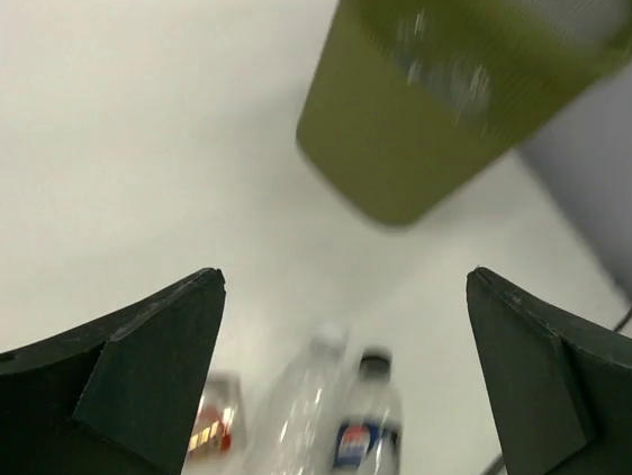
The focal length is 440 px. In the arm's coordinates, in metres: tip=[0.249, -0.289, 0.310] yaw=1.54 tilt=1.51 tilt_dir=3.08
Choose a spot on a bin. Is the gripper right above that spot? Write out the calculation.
Bin: pixel (449, 84)
Going straight down, the gripper lands at: (225, 416)
Error right in the image ≈ 0.104 m
Error up in the image ≈ 0.217 m
Image right, in the arm's axes = (cos(yaw), sin(yaw)) = (cos(1.54), sin(1.54)) = (0.031, 1.000)
Image up, in the arm's axes = (-sin(yaw), cos(yaw)) = (-1.000, 0.031)
Move = error right · image right + error up · image up = 0.104 · (0.031, 1.000) + 0.217 · (-1.000, 0.031) = (-0.214, 0.111) m
Goal = tip + move = (0.249, -0.289) + (-0.214, 0.111) = (0.035, -0.178) m
Length of the move = √((-0.214)² + 0.111²) = 0.241 m
Lined up (within 0.02 m)? 0.241 ≥ 0.02, so no
